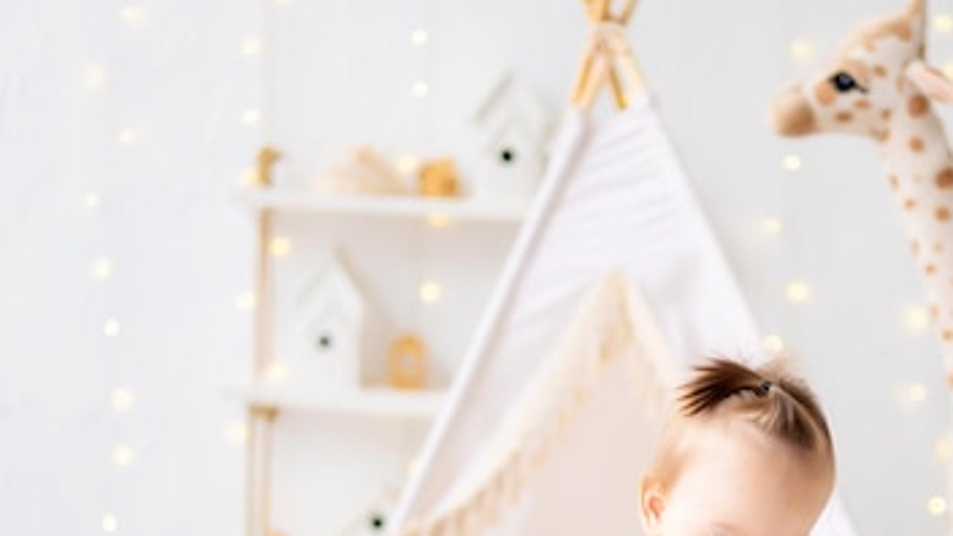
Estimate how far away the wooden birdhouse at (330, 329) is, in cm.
338.3
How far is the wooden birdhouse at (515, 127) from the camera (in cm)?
338.3
